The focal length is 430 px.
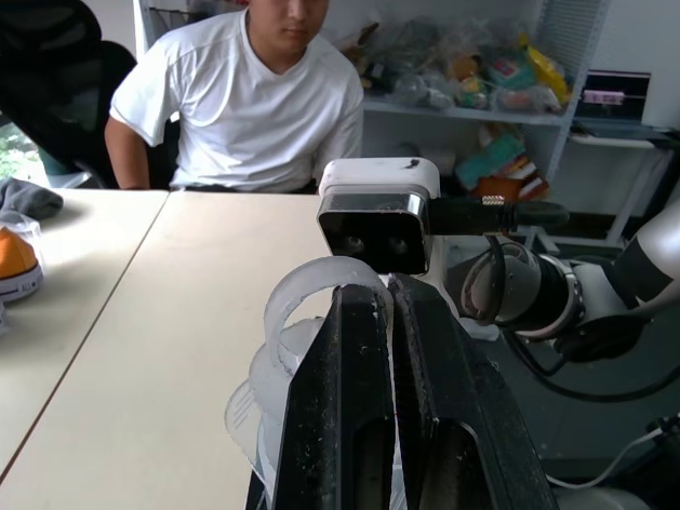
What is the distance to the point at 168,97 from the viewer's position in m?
0.929

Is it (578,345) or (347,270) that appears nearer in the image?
(347,270)

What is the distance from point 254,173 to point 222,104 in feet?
0.562

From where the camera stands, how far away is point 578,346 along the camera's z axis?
1.028 feet

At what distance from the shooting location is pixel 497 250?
26.3 centimetres

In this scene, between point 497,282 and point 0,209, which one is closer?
point 497,282

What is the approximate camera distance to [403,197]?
0.152 metres

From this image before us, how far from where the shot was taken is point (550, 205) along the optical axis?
169 mm

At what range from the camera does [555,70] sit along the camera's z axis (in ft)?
4.722

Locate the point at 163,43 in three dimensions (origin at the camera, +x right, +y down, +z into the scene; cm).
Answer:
(-37.3, -44.9, 89.6)

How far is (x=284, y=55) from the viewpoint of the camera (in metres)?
0.881

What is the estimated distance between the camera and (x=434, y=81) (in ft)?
4.916

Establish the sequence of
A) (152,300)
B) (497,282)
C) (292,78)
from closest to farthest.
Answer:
(497,282) < (152,300) < (292,78)

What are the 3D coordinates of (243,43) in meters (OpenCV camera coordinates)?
(-0.200, -0.441, 0.882)

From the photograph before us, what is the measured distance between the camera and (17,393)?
346 mm

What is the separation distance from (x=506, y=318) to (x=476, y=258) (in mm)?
57

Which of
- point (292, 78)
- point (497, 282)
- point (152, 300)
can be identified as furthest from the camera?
point (292, 78)

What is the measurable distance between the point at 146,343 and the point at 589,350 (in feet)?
1.271

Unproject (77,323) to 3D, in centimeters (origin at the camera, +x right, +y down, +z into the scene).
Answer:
(-26.3, 6.9, 42.0)

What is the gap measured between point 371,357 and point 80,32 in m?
1.376

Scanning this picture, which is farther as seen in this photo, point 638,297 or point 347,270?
point 638,297

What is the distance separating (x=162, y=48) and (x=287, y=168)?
365 mm

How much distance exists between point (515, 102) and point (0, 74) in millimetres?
1478
